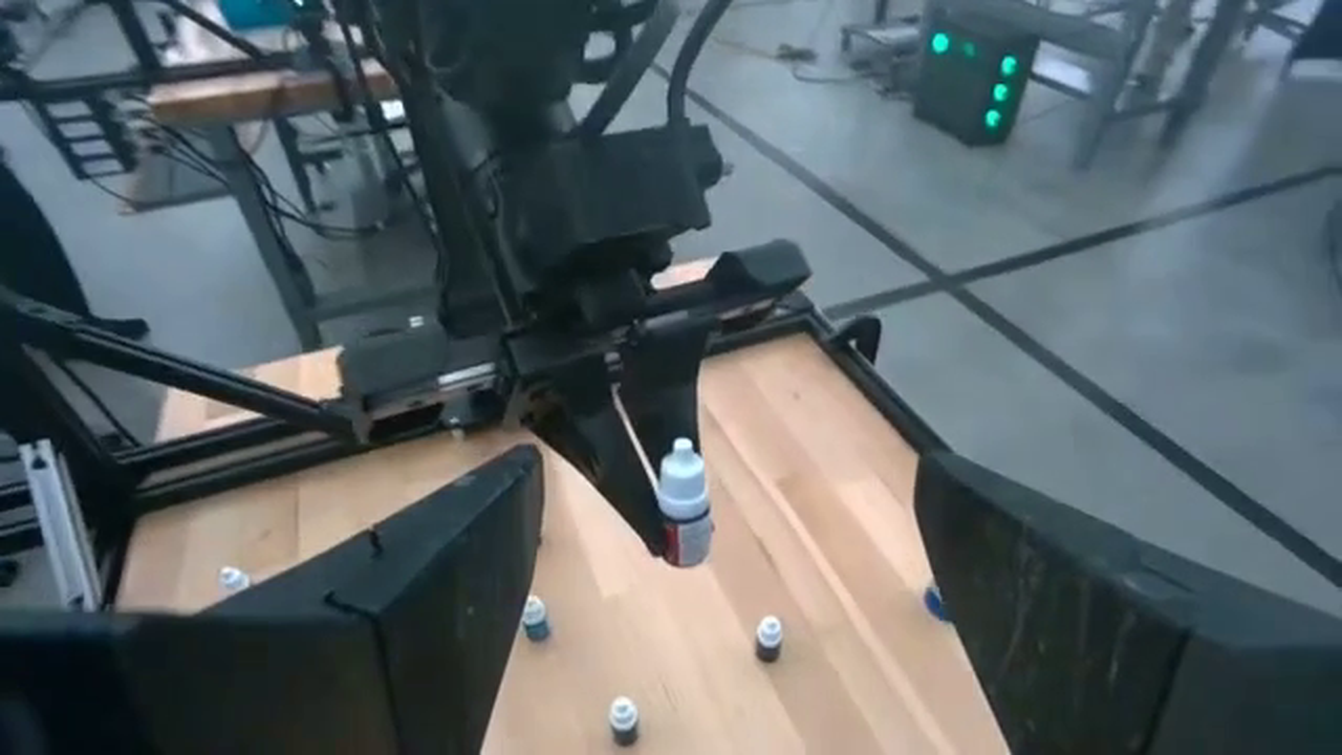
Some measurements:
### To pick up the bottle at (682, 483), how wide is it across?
17 mm

